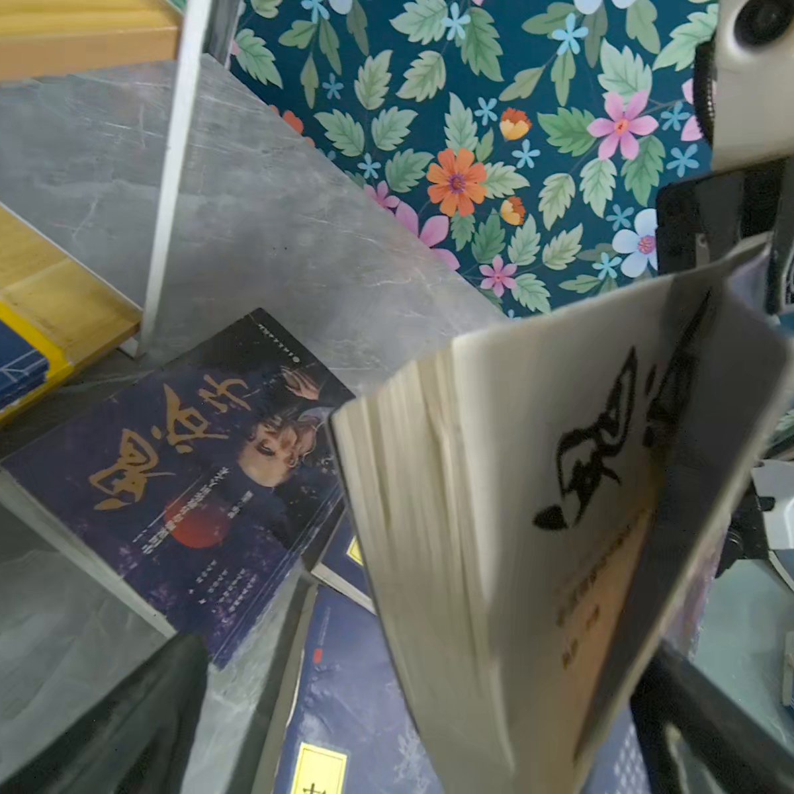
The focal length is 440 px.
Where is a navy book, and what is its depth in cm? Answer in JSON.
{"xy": [183, 489], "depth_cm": 26.9}
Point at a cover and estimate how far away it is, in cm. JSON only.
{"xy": [351, 748], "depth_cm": 25.5}
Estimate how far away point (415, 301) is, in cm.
54.4
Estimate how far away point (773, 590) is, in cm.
66.5
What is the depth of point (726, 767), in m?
0.065
